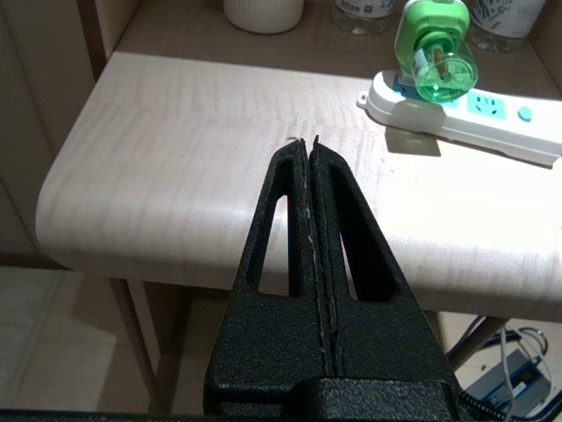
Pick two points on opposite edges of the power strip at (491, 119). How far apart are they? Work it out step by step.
Actual span ≈ 16.1 cm
Edge pixels: (370, 88), (557, 136)
Span in the image = √((557 - 370)² + (136 - 88)²) = 193 px
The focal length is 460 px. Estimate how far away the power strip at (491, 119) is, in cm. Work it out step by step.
Depth = focal length × actual span / span in the image = 460 × 16.1 / 193 = 38.4 cm
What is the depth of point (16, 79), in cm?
73.6
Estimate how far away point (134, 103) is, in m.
0.421
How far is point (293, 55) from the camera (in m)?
0.493
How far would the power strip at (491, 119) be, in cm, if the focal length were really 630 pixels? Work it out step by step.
Depth = focal length × actual span / span in the image = 630 × 16.1 / 193 = 52.6 cm
